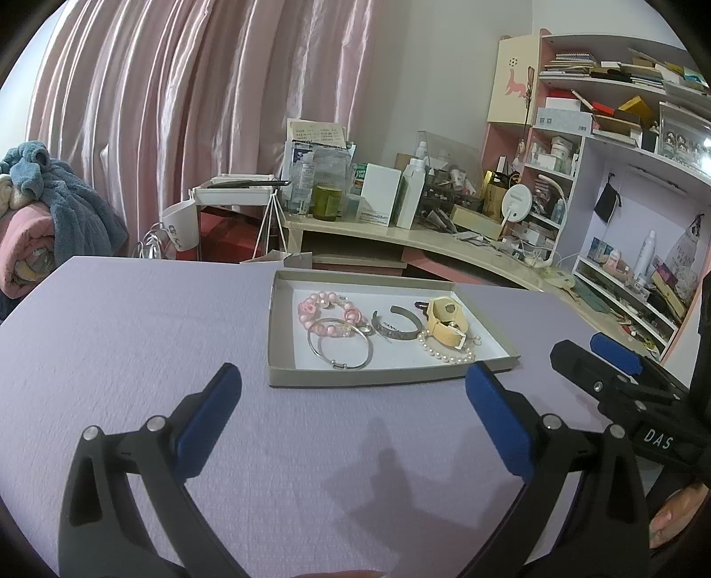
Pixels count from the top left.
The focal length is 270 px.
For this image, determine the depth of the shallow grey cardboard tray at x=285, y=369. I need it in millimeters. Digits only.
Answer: 223
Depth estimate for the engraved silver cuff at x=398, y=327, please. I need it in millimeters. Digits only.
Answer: 356
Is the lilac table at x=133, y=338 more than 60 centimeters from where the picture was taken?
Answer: No.
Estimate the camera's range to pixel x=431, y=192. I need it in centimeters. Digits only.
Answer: 104.9
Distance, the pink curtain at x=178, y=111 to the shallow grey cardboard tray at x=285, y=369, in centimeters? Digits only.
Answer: 100.4
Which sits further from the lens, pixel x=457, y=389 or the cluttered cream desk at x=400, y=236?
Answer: cluttered cream desk at x=400, y=236
